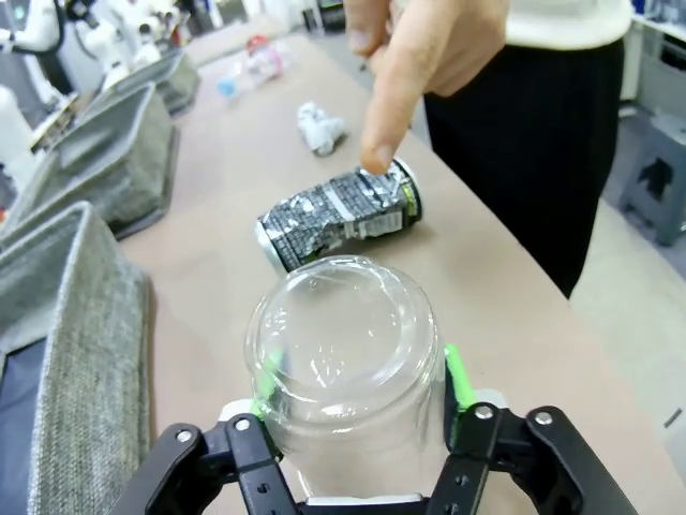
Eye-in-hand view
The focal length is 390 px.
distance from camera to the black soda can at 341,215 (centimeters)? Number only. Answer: 24.7
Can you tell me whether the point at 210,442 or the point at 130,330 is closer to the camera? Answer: point at 210,442
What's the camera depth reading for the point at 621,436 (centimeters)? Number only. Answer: 14.9
